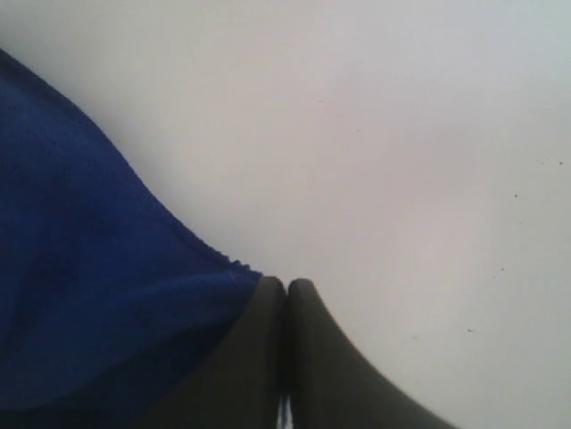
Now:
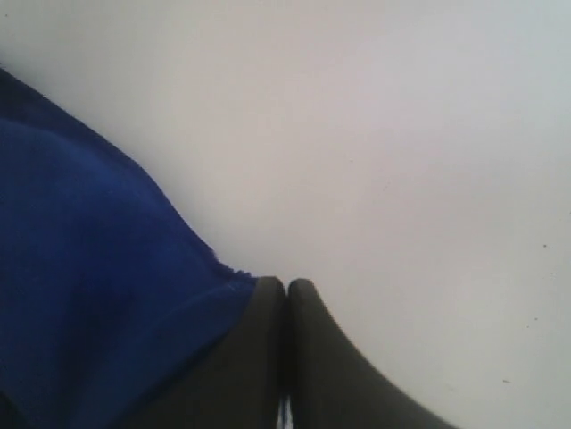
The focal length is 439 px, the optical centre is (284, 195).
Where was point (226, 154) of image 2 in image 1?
[179, 90]
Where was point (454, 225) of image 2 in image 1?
[426, 174]
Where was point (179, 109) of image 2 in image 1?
[123, 35]
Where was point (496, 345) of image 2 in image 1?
[462, 296]
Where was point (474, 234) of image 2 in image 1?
[445, 184]
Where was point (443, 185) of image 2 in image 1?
[417, 132]
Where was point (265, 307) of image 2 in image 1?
on the gripper
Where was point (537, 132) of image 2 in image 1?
[515, 77]
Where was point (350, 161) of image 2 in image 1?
[319, 103]
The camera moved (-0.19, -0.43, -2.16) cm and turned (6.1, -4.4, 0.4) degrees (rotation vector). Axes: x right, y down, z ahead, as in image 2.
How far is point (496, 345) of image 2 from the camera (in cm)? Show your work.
Match in image 1: (462, 296)
Lens distortion: small
Without the rotation = (462, 296) rotated by (-6.1, 4.4, -0.4) degrees = (510, 350)
Parallax in x = 510 − 496 = 14 px
Pixels from centre = 510 − 284 = 226 px
Depth = (focal length × move right − pixels from centre × move ahead) ÷ parallax = (439 × (-0.19) − 226 × (-2.16)) ÷ 14 = (-83.41 − (-488.16)) ÷ 14 = 404.75 ÷ 14 = 28.9 cm
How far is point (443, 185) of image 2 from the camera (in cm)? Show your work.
Match in image 1: (417, 132)
Lens distortion: small
Without the rotation = (417, 132) rotated by (-6.1, 4.4, -0.4) degrees = (453, 177)
Parallax in x = 453 − 443 = 10 px
Pixels from centre = 453 − 284 = 169 px
Depth = (focal length × move right − pixels from centre × move ahead) ÷ parallax = (439 × (-0.19) − 169 × (-2.16)) ÷ 10 = (-83.41 − (-365.04)) ÷ 10 = 281.63 ÷ 10 = 28.2 cm
